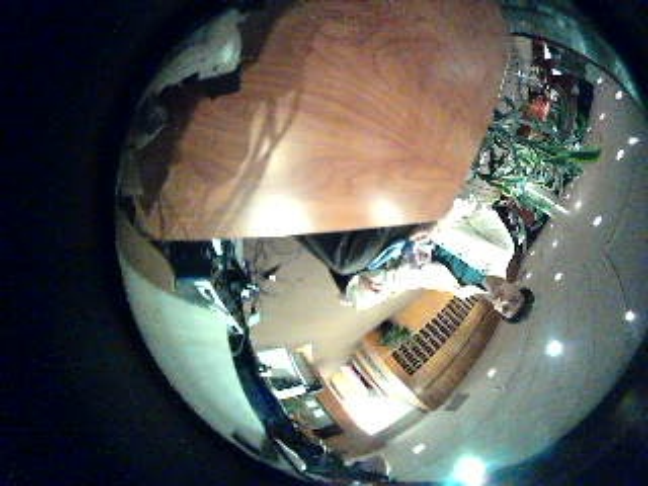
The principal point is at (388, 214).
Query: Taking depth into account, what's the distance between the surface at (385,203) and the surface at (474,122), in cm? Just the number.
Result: 23.9
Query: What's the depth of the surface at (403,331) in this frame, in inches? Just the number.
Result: 136.7
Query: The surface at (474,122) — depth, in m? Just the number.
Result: 0.242
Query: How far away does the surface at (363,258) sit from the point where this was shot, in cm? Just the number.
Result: 52.8
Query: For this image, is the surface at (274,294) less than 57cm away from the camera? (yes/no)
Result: no
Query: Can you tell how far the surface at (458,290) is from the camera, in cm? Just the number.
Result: 74.3
